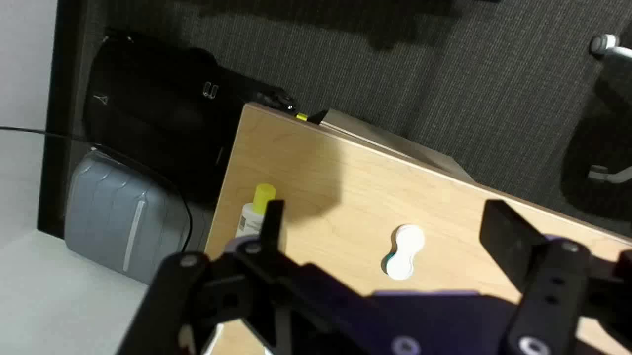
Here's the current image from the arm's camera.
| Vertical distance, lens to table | 381 millimetres |
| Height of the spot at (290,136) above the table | 0 millimetres |
